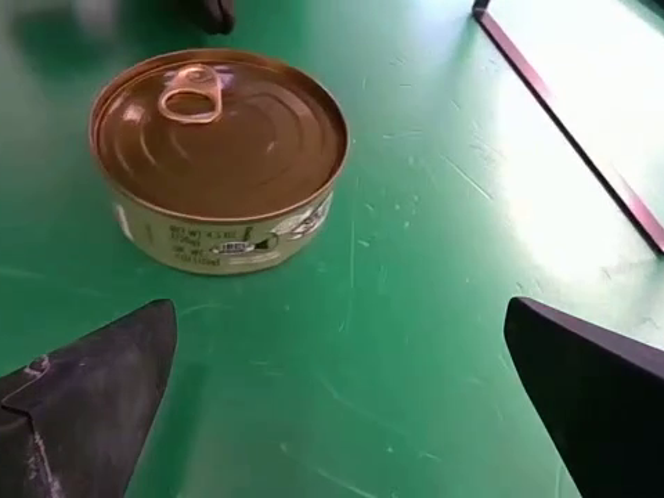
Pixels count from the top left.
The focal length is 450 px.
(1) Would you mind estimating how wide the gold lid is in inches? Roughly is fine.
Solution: about 3 inches
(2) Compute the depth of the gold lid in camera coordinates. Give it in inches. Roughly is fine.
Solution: about 6 inches
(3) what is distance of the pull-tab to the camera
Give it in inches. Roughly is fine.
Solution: about 7 inches
